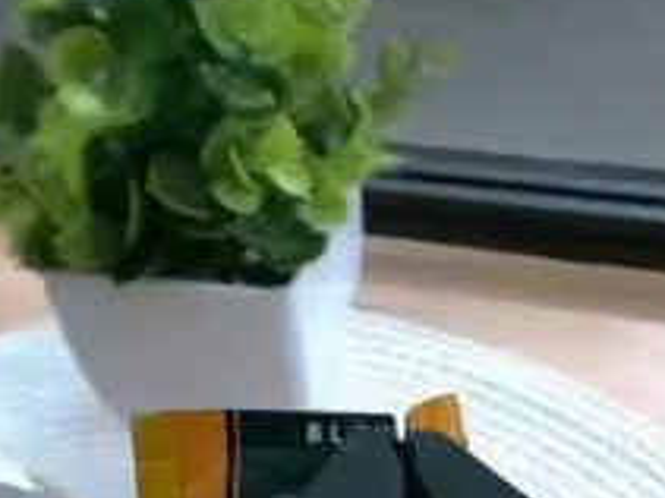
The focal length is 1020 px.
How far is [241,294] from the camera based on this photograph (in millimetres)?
233

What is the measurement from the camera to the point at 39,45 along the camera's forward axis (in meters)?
0.21

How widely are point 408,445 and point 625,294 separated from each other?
0.787 feet

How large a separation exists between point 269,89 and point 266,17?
0.062 feet

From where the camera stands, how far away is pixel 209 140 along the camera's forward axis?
0.21 meters

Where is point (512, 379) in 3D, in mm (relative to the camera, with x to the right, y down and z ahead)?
(52, 38, 297)

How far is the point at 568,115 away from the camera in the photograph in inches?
81.02

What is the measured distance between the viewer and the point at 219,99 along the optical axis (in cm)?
20.5

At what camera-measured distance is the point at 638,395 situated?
0.949 feet

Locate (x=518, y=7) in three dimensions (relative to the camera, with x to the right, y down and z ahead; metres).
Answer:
(0.443, -0.571, 2.467)

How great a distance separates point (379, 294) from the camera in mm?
335

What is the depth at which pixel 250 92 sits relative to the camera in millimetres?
205

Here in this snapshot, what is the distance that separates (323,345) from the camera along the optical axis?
0.27 m

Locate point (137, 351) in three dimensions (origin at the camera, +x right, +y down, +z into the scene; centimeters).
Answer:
(-4.9, 2.6, 25.6)
